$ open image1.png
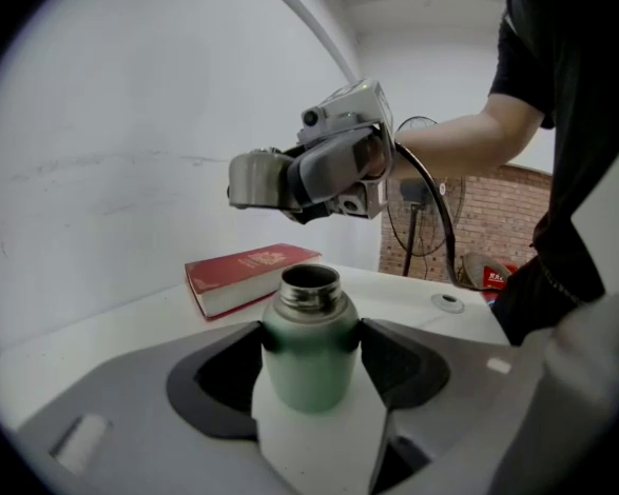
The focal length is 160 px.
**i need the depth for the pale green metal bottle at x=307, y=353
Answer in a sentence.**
Relative to the camera, the pale green metal bottle at x=307, y=353 sits at a depth of 9.2 cm.

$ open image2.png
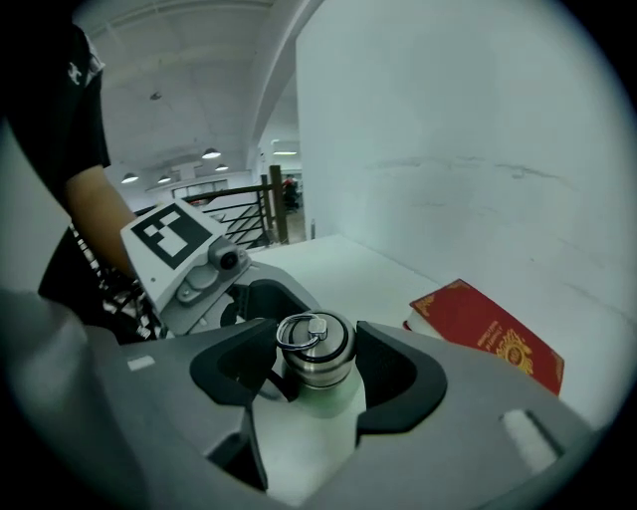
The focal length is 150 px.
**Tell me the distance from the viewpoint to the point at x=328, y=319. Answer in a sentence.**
The z-distance from the camera to the point at x=328, y=319 is 9.6 cm.

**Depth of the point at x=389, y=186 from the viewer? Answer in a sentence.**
The estimated depth of the point at x=389, y=186 from the camera is 38.4 cm.

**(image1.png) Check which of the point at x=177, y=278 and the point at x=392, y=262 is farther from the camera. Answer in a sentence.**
For the point at x=177, y=278 versus the point at x=392, y=262, the deeper object is the point at x=392, y=262.

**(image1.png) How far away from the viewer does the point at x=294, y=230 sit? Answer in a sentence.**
From the lens, the point at x=294, y=230 is about 65.0 cm away.

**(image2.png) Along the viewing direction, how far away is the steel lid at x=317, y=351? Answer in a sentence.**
The estimated depth of the steel lid at x=317, y=351 from the camera is 7.9 cm.

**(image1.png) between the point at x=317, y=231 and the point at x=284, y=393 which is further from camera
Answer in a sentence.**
Ranking the point at x=317, y=231 and the point at x=284, y=393 by depth, the farther comes out as the point at x=317, y=231.

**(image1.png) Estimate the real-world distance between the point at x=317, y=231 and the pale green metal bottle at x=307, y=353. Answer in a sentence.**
Going straight from the point at x=317, y=231 to the pale green metal bottle at x=307, y=353 covers 74.7 cm.

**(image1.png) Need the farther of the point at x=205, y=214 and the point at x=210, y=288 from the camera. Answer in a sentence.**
Checking the point at x=205, y=214 against the point at x=210, y=288, the farther from the camera turns out to be the point at x=205, y=214.

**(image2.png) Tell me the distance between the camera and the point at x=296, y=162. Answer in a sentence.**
The camera sees the point at x=296, y=162 at a depth of 431.0 cm.

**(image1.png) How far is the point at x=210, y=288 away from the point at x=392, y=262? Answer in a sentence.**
The estimated distance from the point at x=392, y=262 to the point at x=210, y=288 is 178.5 cm.

